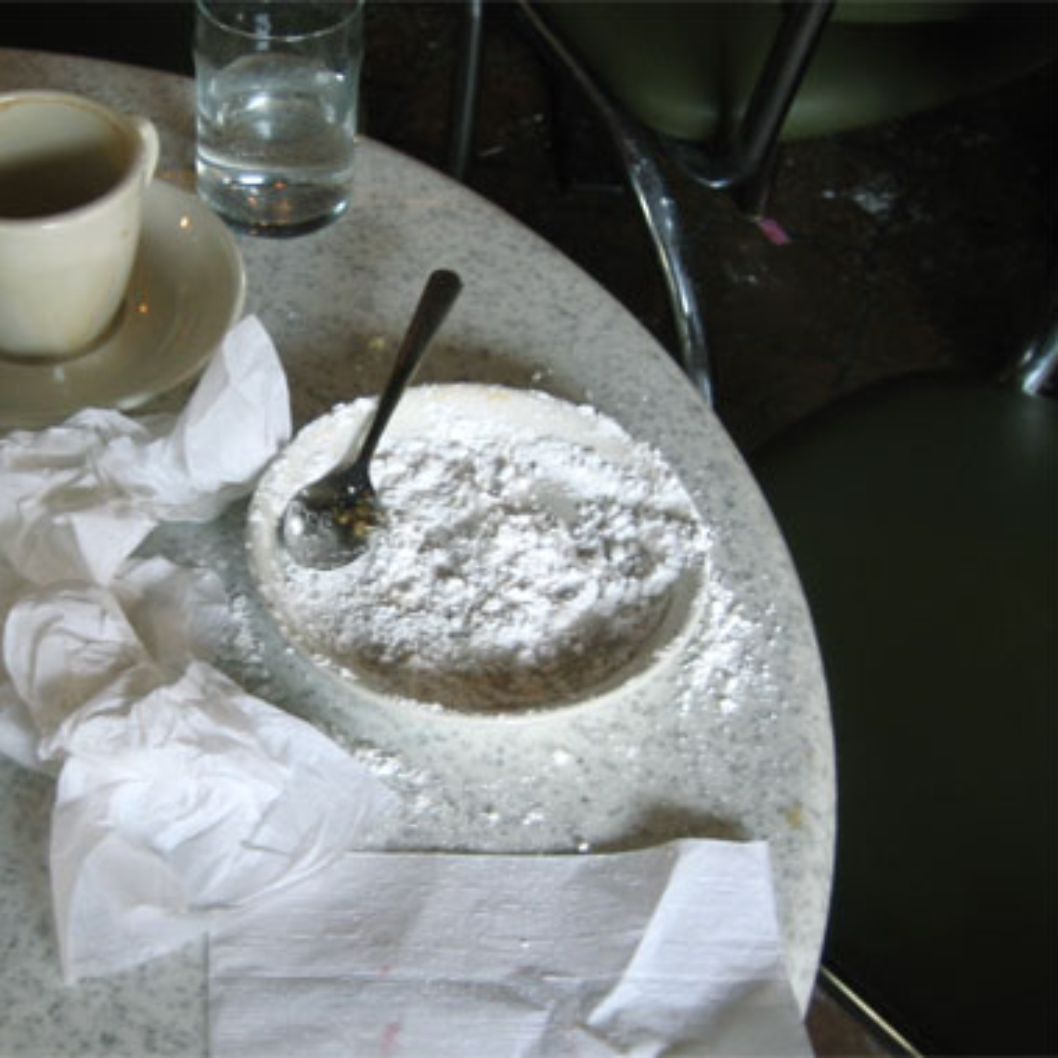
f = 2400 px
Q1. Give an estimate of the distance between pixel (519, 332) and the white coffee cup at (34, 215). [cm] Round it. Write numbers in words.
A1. nineteen centimetres

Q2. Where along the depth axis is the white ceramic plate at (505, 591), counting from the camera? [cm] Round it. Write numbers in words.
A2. seventy-nine centimetres

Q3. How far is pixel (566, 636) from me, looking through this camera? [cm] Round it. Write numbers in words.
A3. seventy-eight centimetres

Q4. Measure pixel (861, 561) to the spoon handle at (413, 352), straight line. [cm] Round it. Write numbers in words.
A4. twenty-eight centimetres

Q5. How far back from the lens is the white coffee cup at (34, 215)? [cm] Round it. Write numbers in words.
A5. eighty-seven centimetres

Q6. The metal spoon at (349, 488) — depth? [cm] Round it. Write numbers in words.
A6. eighty-one centimetres

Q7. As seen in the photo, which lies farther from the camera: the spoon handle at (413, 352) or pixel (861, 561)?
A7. pixel (861, 561)

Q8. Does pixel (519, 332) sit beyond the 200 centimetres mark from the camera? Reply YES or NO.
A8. NO

